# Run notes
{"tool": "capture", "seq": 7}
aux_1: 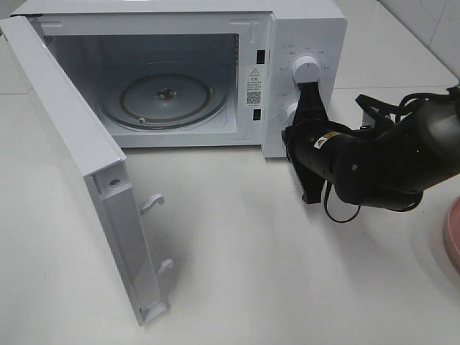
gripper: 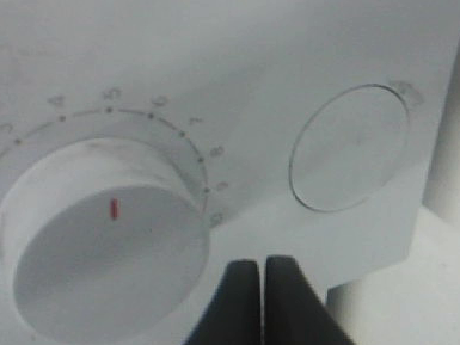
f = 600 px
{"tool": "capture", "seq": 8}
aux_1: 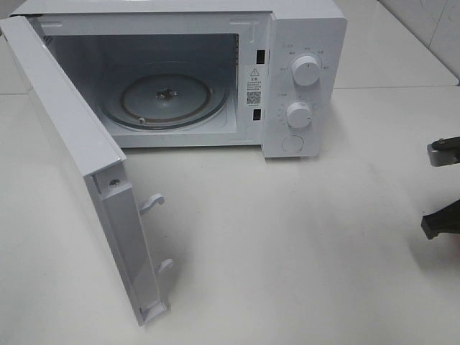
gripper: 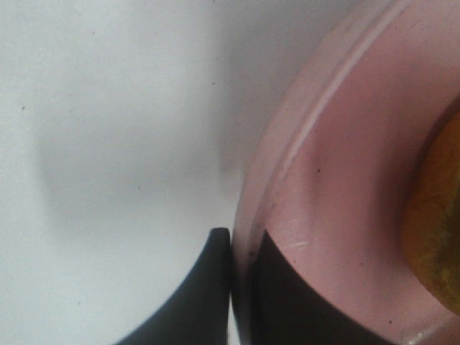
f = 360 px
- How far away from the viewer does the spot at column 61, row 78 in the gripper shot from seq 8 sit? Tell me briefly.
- About 11.9 centimeters.
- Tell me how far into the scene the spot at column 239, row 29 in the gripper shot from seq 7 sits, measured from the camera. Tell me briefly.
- Approximately 11.2 centimeters.
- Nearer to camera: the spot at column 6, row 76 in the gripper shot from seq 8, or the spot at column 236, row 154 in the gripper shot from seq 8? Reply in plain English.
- Going with the spot at column 6, row 76 in the gripper shot from seq 8.
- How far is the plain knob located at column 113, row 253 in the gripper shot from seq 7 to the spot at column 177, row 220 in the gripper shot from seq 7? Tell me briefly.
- roughly 1.2 centimeters
